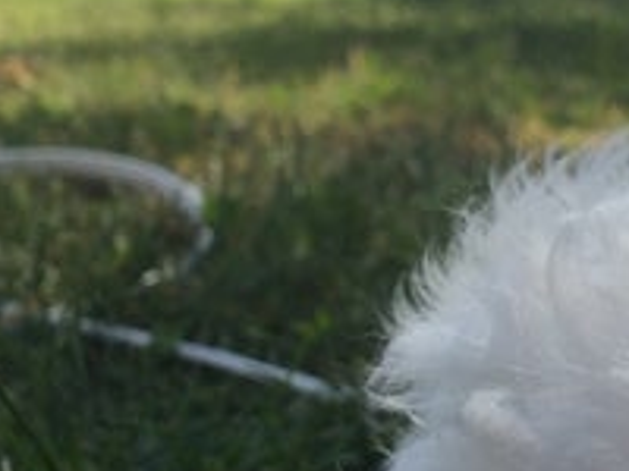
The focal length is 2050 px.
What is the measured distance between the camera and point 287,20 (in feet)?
28.8

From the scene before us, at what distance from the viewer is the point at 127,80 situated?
6306mm

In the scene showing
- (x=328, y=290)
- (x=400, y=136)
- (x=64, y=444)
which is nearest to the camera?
(x=64, y=444)

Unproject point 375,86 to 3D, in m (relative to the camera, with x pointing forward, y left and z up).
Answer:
(5.88, -0.18, 0.43)

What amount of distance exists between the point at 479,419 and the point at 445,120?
13.5 ft

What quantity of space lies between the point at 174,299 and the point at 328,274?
265 mm

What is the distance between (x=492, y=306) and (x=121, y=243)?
2491mm

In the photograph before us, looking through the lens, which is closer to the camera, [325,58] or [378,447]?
[378,447]

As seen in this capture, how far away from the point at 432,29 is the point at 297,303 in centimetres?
485

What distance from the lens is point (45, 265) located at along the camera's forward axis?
3429 millimetres

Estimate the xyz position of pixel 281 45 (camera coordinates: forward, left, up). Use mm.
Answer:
(7361, 118, 683)

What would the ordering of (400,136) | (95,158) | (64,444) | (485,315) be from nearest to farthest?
1. (485,315)
2. (64,444)
3. (95,158)
4. (400,136)

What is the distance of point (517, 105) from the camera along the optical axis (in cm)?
543

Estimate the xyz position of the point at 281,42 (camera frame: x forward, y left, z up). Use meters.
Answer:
(7.49, 0.12, 0.71)

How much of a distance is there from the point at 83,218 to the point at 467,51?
11.0 ft

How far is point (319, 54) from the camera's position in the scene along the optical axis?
699 cm

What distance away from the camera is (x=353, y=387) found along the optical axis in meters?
2.59

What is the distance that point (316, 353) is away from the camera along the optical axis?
2.93m

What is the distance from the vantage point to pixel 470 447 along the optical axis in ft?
3.33

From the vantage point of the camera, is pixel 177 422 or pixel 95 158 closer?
pixel 177 422

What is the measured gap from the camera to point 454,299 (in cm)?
121

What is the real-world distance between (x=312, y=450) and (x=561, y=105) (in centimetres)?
313

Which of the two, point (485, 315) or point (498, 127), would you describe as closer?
point (485, 315)
